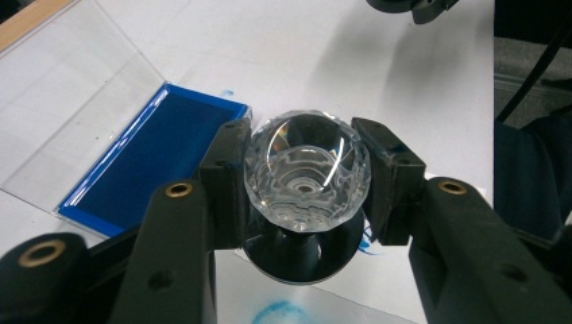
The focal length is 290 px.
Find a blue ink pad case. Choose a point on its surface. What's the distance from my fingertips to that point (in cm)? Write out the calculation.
Where the fingertips would meet: at (299, 149), depth ≈ 10.8 cm
Blue ink pad case: at (154, 155), depth ≈ 22.1 cm
Ahead = object depth - fingertip depth = 22.1 - 10.8 = 11.3 cm
Right of the fingertips ≈ -10.5 cm
Down from the fingertips ≈ 0.0 cm
Distance = √(ahead² + right² + down²) = √(11.3² + (-10.5)² + 0.0²) = 15.4 cm
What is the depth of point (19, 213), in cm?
21.8
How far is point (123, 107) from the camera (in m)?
0.27
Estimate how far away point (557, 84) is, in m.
1.12
